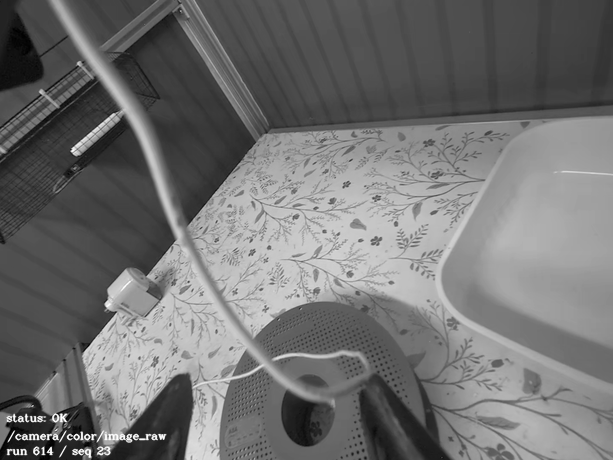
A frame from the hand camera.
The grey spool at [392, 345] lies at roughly 0.27 meters from the camera.
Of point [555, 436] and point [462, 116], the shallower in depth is point [555, 436].
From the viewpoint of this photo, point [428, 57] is 0.49 meters away.
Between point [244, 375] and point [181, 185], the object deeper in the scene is point [181, 185].
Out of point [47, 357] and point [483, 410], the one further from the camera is point [47, 357].
